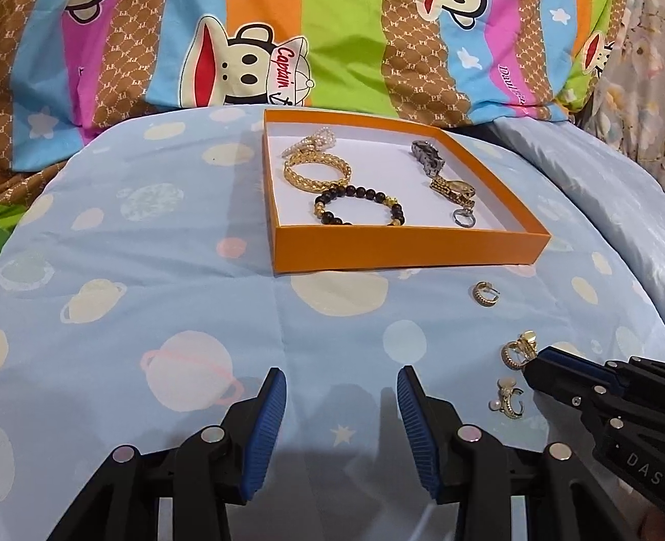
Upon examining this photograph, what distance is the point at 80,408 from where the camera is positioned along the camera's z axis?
0.331 ft

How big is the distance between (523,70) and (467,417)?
2.721 ft

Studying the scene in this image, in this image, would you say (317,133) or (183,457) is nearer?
(183,457)

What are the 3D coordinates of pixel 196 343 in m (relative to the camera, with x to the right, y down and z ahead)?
(-0.065, 0.034, 0.138)

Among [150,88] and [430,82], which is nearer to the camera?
[150,88]

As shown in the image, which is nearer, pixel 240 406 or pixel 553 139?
pixel 240 406

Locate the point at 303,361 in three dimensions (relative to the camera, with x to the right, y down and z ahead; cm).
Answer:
(-1.3, 4.2, 14.0)

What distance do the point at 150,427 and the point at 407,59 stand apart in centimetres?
61.4

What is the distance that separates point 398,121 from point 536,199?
193 millimetres

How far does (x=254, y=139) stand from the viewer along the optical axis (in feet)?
0.979

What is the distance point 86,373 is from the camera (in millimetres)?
113

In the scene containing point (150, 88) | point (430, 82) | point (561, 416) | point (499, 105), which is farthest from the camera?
point (499, 105)

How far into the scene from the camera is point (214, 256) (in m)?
0.179

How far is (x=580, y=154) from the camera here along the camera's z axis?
1.539ft

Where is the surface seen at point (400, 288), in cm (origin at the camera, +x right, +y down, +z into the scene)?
(3.9, 1.0, 18.0)

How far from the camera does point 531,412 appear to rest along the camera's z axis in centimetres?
13.2

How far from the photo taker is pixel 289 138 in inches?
11.98

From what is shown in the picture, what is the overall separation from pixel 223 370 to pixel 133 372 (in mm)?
45

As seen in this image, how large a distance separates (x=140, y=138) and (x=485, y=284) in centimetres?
36.9

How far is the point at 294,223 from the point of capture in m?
0.207

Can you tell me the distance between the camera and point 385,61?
1.535 ft

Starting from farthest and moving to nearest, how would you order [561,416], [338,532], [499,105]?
[499,105], [561,416], [338,532]

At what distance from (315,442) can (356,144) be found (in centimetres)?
29.2
